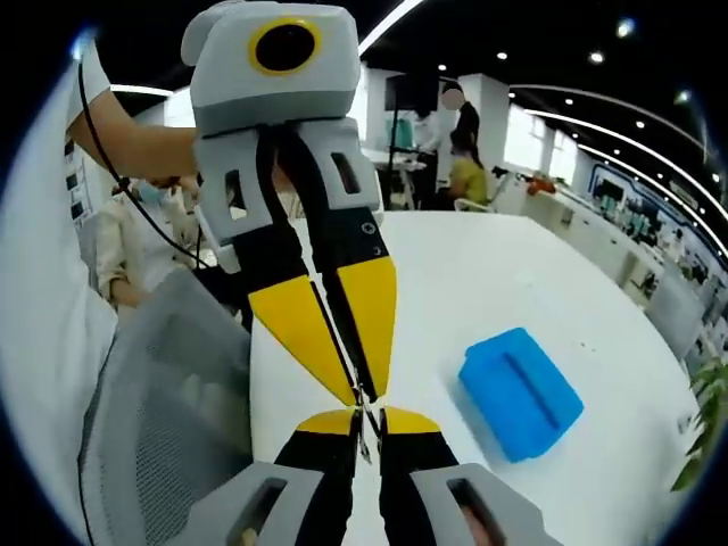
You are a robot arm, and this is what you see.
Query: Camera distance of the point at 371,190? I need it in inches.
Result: 3.8 inches.
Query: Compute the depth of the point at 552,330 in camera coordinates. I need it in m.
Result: 0.373 metres.
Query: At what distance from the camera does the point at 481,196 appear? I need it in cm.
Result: 174.1 centimetres.
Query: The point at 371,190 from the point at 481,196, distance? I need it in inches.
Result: 80.4 inches.
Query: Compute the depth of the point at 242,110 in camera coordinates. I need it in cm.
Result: 7.1 centimetres.
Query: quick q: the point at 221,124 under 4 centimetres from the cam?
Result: No.
